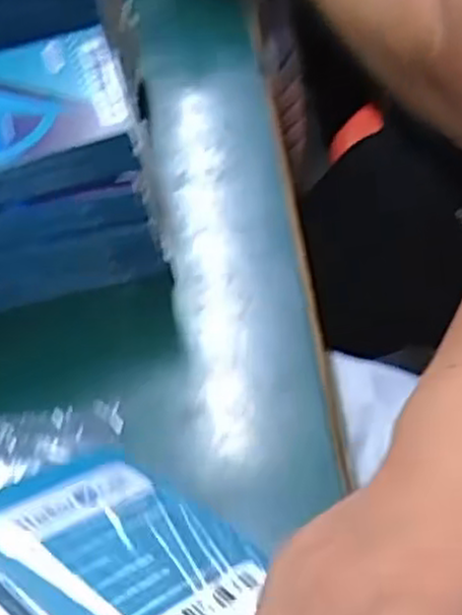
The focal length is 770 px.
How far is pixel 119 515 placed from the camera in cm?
27.4

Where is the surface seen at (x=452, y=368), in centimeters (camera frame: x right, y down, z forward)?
(7.8, 2.1, 26.7)

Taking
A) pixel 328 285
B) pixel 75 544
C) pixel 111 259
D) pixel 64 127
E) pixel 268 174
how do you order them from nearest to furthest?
pixel 75 544, pixel 64 127, pixel 111 259, pixel 268 174, pixel 328 285

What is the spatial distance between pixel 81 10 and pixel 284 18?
0.361 m

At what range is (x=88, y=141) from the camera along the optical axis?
1.129 feet

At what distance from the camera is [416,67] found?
0.455m

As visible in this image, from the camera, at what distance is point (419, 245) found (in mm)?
686

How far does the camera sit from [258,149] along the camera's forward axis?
480mm

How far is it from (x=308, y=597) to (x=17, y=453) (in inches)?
8.30

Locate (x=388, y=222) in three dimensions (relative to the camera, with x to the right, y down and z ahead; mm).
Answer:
(140, -75, 680)

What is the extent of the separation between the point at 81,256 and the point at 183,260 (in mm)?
58

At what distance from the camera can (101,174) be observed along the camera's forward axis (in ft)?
1.181

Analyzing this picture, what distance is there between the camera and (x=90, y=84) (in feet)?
1.188

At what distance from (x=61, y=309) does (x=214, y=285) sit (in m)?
0.087

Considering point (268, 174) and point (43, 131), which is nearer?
point (43, 131)

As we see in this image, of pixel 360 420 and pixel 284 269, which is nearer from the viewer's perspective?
pixel 284 269

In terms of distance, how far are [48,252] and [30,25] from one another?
0.138 metres

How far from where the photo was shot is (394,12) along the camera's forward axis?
0.474 metres

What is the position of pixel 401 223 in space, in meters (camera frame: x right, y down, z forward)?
(0.151, -0.074, 0.679)

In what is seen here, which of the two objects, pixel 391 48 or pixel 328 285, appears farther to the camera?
pixel 328 285

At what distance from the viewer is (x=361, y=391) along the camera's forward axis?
52.1 cm

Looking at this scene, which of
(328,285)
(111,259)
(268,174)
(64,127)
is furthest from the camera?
(328,285)

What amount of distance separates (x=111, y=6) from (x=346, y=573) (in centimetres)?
37.5
